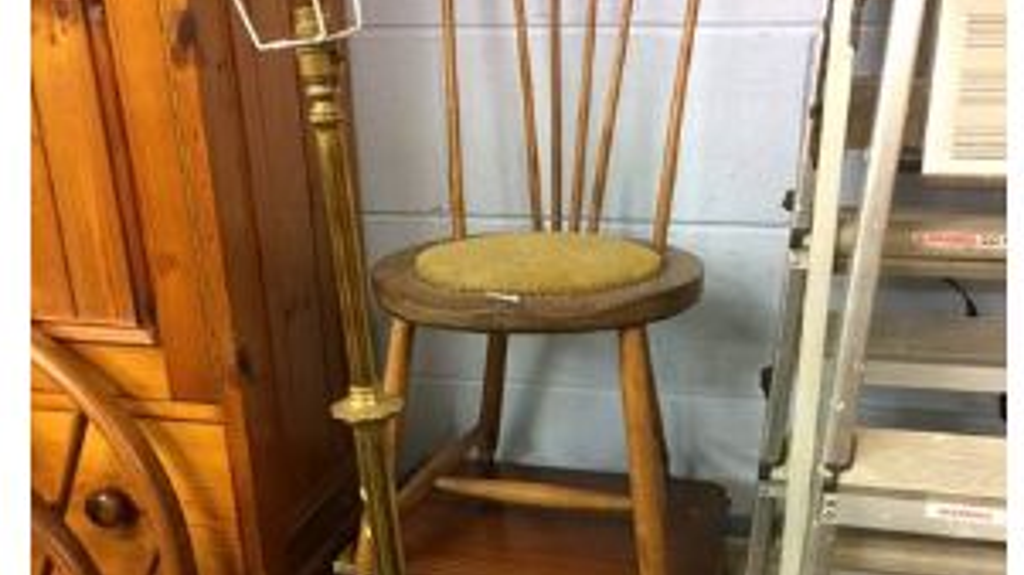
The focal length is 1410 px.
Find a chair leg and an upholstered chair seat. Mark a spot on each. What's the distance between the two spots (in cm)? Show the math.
Chair leg: at (648, 491), depth ≈ 173.4 cm
Upholstered chair seat: at (539, 284), depth ≈ 162.9 cm
Offset across the image ≈ 27.7 cm
Depth offset = 173.4 - 162.9 = 10.5 cm
Distance = √(offset across the image² + depth offset²) = √(27.7² + 10.5²) = 29.6 cm
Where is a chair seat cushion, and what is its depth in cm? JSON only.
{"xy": [535, 263], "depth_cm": 168.4}
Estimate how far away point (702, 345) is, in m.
2.054
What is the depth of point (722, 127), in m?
1.926
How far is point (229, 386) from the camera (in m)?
1.717
